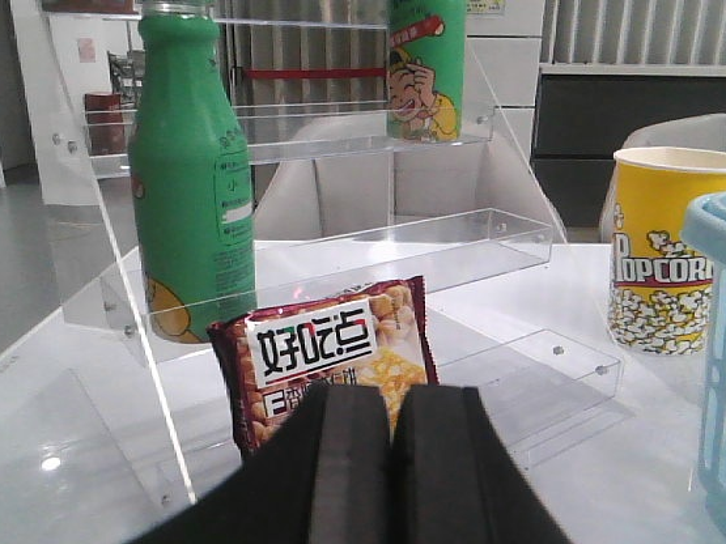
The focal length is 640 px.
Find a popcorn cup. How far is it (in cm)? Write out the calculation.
Position in the image: (669, 250)
Edges: (664, 353), (690, 148)
Apparent size = √((690 − 664)² + (353 − 148)²) = 207 px
Physical size ≈ 19.4 cm
Depth = focal length × physical size ÷ apparent size = 640 × 19.4 ÷ 207 = 60.0 cm
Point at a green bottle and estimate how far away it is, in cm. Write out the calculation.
Position in the image: (191, 183)
Edges: (129, 177), (250, 161)
Apparent size = √((250 − 129)² + (177 − 161)²) = 122 px
Physical size ≈ 6.5 cm
Depth = focal length × physical size ÷ apparent size = 640 × 6.5 ÷ 122 = 34.1 cm
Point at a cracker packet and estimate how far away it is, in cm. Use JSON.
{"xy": [331, 362], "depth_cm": 37.0}
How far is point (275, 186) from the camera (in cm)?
102.0
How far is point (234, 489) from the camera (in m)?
0.080
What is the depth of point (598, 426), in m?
0.486
